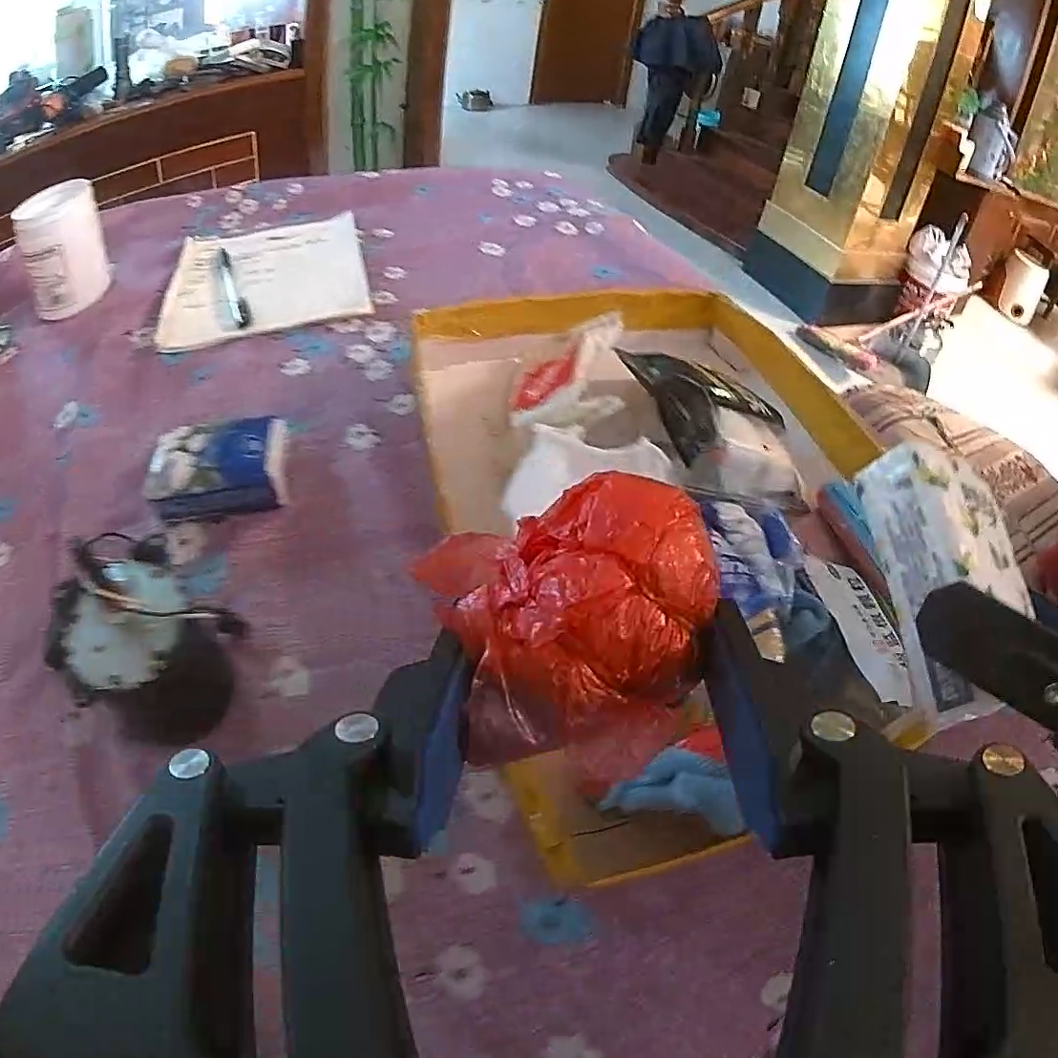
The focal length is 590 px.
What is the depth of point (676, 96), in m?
2.718
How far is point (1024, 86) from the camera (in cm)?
182.7
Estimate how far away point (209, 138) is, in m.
0.816
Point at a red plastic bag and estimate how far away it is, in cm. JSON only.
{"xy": [585, 611], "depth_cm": 9.7}
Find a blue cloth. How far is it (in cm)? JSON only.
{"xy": [681, 779], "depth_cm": 16.0}
